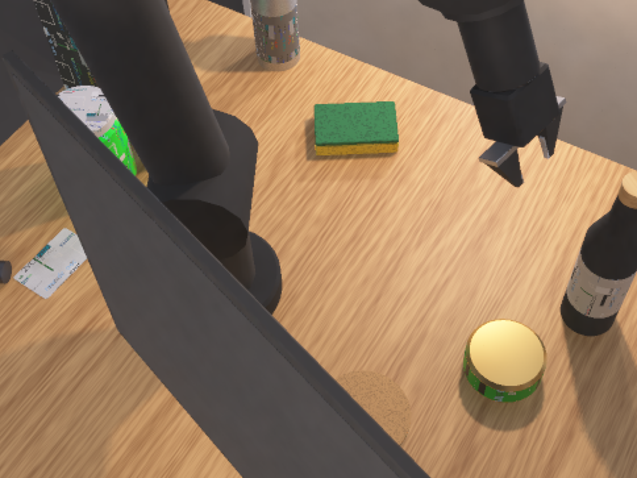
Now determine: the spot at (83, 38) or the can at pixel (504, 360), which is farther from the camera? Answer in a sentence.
The can at pixel (504, 360) is more distant.
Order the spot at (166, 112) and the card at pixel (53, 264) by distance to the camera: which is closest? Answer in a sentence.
The nearer one is the spot at (166, 112).
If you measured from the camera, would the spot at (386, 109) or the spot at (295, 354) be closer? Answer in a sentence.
Pretty sure it's the spot at (295, 354).
